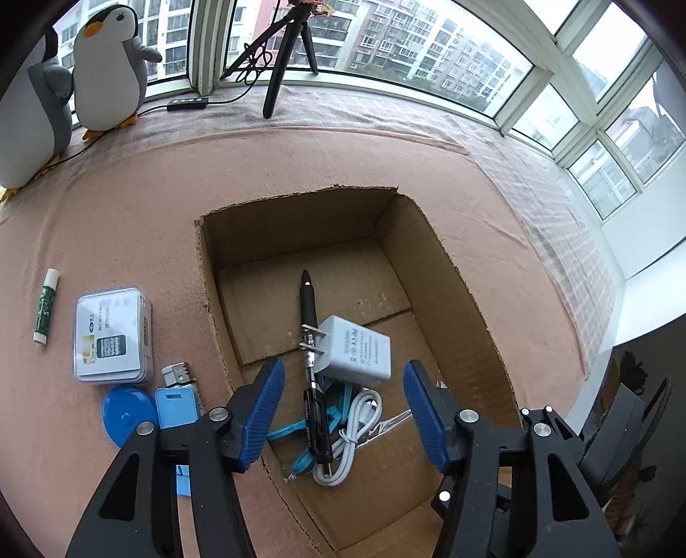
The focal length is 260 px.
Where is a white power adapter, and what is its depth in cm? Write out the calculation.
Position in the image: (359, 353)
Opposite edges: (317, 345), (391, 356)
Size in the image = sqrt((391 - 317)^2 + (356 - 345)^2) = 75 px
Actual size ≈ 5.1 cm
Distance = focal length * actual size / size in the image = 260 * 5.1 / 75 = 17.7 cm
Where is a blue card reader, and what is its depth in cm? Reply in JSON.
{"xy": [179, 400], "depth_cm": 13.7}
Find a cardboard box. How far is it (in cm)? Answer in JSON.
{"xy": [455, 280], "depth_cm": 19.4}
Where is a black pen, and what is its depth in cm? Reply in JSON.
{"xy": [309, 310], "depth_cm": 19.1}
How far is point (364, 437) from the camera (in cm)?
17.3
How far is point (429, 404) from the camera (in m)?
0.083
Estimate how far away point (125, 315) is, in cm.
13.8
